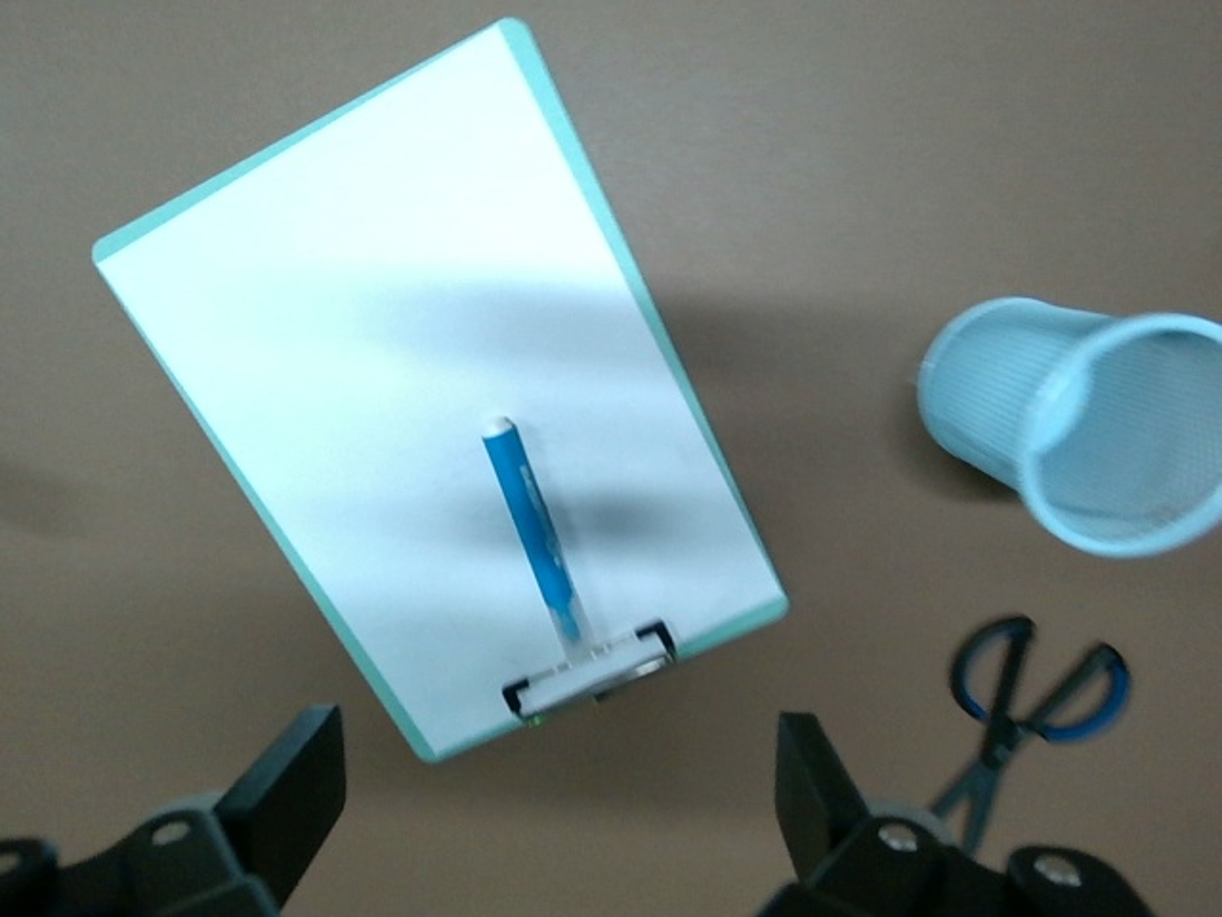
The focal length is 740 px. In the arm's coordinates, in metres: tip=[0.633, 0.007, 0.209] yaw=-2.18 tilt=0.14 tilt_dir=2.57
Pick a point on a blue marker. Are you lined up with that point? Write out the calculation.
Blue marker: at (503, 440)
Going straight down, the gripper lands at: (586, 476)
Offset right in the picture ≈ -0.038 m
Offset up in the picture ≈ 0.022 m
Picture right, in the arm's axes = (cos(yaw), sin(yaw)) = (cos(-2.18), sin(-2.18)) = (-0.572, -0.820)
Picture up, in the arm's axes = (-sin(yaw), cos(yaw)) = (0.820, -0.572)
Move = offset right × picture right + offset up × picture up = -0.038 × (-0.572, -0.820) + 0.022 × (0.820, -0.572) = (0.040, 0.019) m
New position = tip + move = (0.633, 0.007) + (0.040, 0.019) = (0.673, 0.026) m
Distance to move = √(0.040² + 0.019²) = 0.044 m
Lined up (within 0.02 m)? 0.044 ≥ 0.02, so no
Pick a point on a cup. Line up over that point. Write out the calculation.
Cup: at (1089, 411)
Going straight down, the gripper lands at: (586, 476)
Offset right in the picture ≈ 0.239 m
Offset up in the picture ≈ 0.031 m
Picture right, in the arm's axes = (cos(yaw), sin(yaw)) = (cos(-2.18), sin(-2.18)) = (-0.572, -0.820)
Picture up, in the arm's axes = (-sin(yaw), cos(yaw)) = (0.820, -0.572)
Move = offset right × picture right + offset up × picture up = 0.239 × (-0.572, -0.820) + 0.031 × (0.820, -0.572) = (-0.111, -0.214) m
New position = tip + move = (0.633, 0.007) + (-0.111, -0.214) = (0.522, -0.207) m
Distance to move = √((-0.111)² + (-0.214)²) = 0.241 m
Lined up before the move (within 0.02 m)? 0.241 ≥ 0.02, so no
